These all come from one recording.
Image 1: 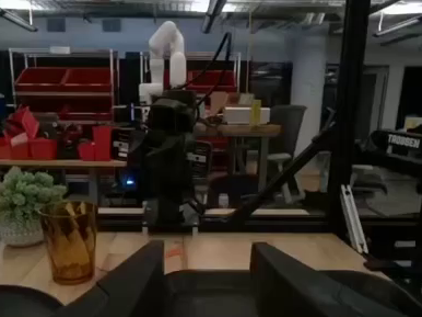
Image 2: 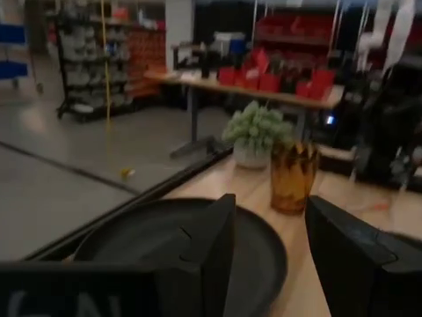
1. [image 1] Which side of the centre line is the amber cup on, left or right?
left
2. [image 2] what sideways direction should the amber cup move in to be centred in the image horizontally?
left
